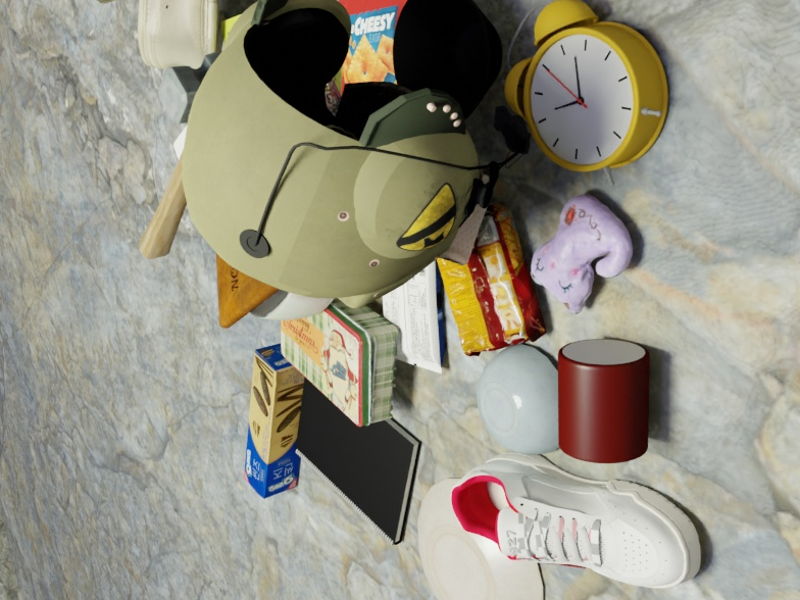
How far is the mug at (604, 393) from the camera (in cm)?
78.5
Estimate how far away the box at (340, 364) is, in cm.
105.6
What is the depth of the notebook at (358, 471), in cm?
112.7
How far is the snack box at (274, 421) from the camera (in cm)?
121.5
